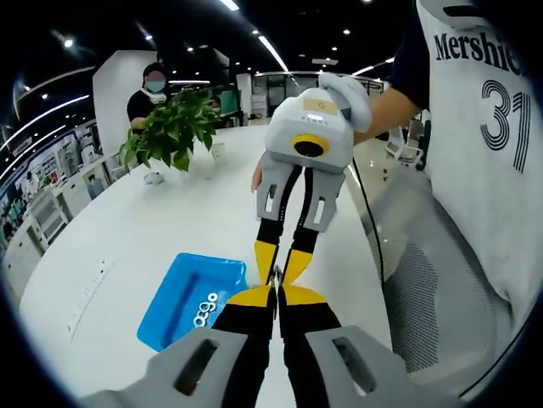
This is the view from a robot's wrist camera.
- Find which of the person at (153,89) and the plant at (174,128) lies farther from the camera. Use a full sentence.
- Between the plant at (174,128) and the person at (153,89), the one that lies farther from the camera is the person.
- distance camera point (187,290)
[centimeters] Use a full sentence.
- In camera coordinates, point (187,290) has a depth of 25.4 cm.
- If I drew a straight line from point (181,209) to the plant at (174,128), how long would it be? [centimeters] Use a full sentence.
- The vector from point (181,209) to the plant at (174,128) has a length of 24.4 cm.
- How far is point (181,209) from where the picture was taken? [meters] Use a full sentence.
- Measured from the camera, point (181,209) is 0.467 m away.
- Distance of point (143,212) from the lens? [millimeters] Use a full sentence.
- The depth of point (143,212) is 466 mm.
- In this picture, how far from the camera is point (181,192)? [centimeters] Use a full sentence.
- Along the camera's viewing axis, point (181,192) is 55.5 cm out.
